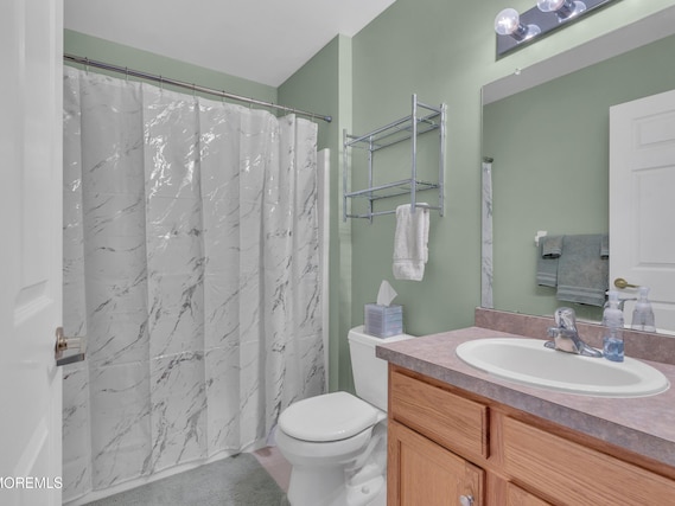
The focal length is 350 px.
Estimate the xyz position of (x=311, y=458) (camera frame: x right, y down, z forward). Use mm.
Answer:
(-102, 783, 1344)

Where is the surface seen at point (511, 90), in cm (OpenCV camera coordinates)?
(66, -62, 137)

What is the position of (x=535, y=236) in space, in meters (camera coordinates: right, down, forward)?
(0.72, -0.06, 1.31)

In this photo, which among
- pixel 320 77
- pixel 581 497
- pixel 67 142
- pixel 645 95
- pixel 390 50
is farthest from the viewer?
pixel 320 77

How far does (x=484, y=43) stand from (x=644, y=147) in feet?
2.41

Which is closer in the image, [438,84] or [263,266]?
[438,84]

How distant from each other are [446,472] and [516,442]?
0.24 m

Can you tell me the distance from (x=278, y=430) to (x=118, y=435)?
2.84 feet

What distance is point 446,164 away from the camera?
1.60 metres

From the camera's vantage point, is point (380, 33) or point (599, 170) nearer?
point (599, 170)

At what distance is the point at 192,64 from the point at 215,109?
0.75 meters

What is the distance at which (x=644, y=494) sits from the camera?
25.2 inches

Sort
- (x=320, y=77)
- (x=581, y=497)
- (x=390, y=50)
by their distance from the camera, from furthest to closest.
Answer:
(x=320, y=77)
(x=390, y=50)
(x=581, y=497)

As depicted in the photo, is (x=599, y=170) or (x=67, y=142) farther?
(x=67, y=142)

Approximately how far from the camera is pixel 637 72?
1.08 meters

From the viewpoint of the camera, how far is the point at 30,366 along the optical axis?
0.49m

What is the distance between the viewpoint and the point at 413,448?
3.47 feet

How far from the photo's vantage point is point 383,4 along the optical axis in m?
1.87

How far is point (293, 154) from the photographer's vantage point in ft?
7.01

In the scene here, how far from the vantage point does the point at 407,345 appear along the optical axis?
1158 mm

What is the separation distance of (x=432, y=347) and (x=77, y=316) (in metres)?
1.52

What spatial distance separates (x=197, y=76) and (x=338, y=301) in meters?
1.80

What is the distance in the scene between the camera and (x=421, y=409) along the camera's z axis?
104cm
